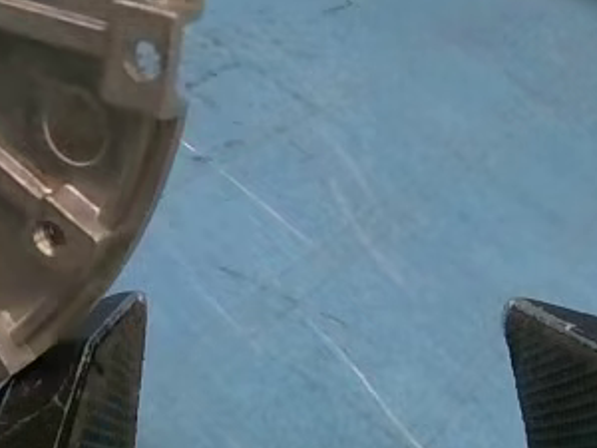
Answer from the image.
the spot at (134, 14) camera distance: 6 centimetres
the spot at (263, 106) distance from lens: 23 centimetres
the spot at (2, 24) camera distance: 7 centimetres
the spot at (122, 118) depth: 7 centimetres
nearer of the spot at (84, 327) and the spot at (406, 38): the spot at (84, 327)
